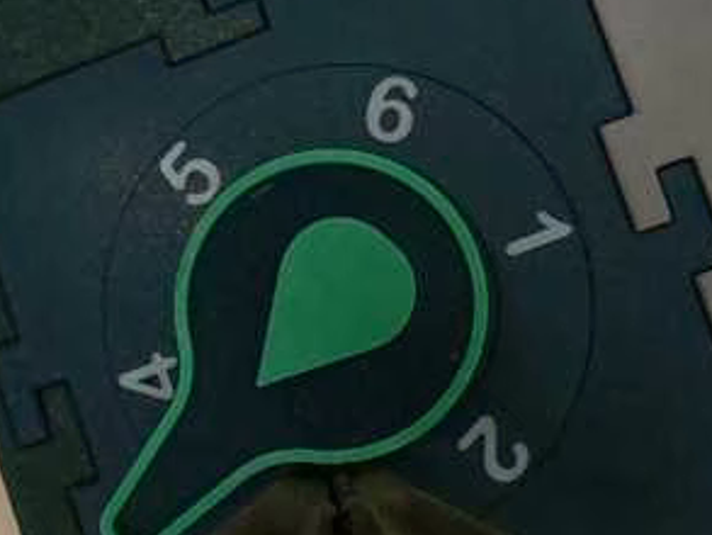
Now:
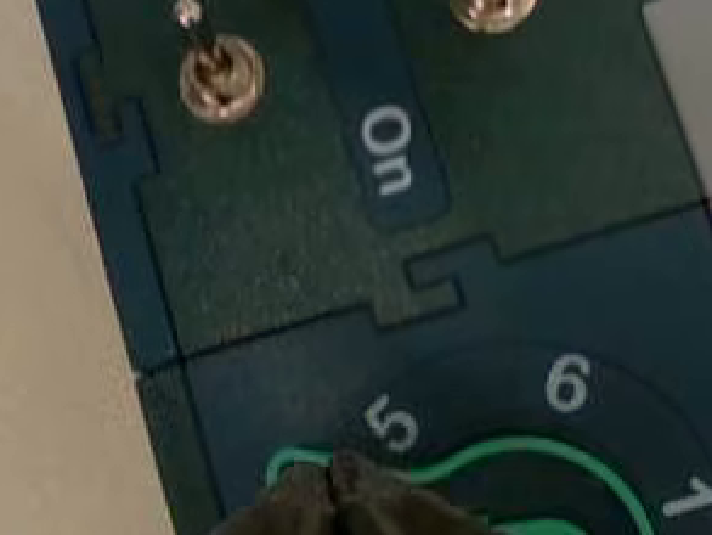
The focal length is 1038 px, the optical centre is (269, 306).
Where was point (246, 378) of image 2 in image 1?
[23, 134]
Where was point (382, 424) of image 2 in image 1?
[179, 174]
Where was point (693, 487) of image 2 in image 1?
[541, 221]
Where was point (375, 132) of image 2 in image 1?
out of view
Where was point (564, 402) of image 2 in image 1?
[388, 132]
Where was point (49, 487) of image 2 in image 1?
out of view
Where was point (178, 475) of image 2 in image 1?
out of view
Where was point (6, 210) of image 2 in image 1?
out of view
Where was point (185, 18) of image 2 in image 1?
out of view
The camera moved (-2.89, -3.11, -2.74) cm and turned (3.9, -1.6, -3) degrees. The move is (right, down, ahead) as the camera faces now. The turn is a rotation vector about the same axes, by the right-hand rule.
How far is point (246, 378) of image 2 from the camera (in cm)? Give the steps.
Same point in image 1: (23, 134)
Lens distortion: small
Corrected for the turn = (23, 134) rotated by (-3.9, 1.6, 3) degrees = (63, 195)
Parallax in x = 63 - 246 = -183 px
Pixels from centre = 63 - 269 = -206 px
Depth = (focal length * move right - pixels from centre * move ahead) / parallax = (1038 * (-2.89) - (-206) * (-2.74)) / (-183) = (-2999.82 - 564.44) / (-183) = -3564.26 / (-183) = 19.5 cm
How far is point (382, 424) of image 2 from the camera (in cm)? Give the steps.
Same point in image 1: (179, 174)
Lens distortion: small
Corrected for the turn = (179, 174) rotated by (-3.9, 1.6, 3) degrees = (214, 242)
Parallax in y = 242 - 424 = -182 px
Pixels from centre = 242 - 306 = -64 px
Depth = (focal length * move down - pixels from centre * move ahead) / parallax = (1038 * (-3.11) - (-64) * (-2.74)) / (-182) = (-3228.18 - 175.36) / (-182) = -3403.54 / (-182) = 18.7 cm
